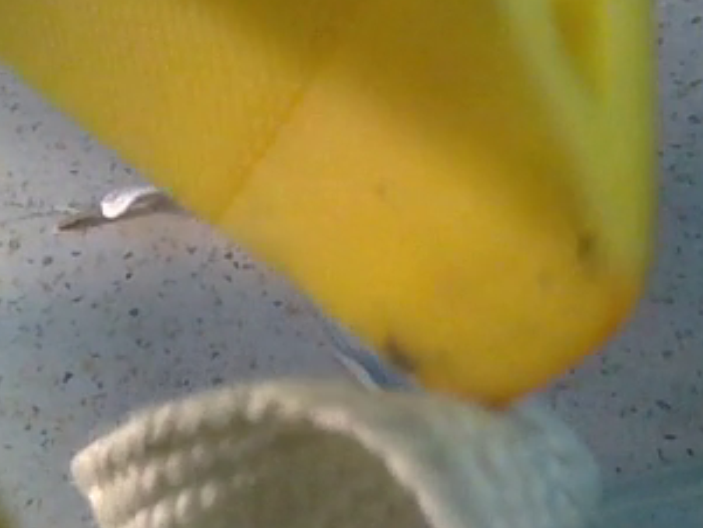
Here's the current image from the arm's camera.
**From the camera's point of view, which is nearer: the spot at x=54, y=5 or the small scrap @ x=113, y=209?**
the spot at x=54, y=5

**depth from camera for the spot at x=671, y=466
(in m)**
approx. 0.227m

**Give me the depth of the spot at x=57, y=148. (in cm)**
approx. 29.8cm

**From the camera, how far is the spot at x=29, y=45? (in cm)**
approx. 6.2cm

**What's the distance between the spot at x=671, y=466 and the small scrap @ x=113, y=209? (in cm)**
approx. 17.3cm

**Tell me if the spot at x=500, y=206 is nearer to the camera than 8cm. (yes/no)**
yes

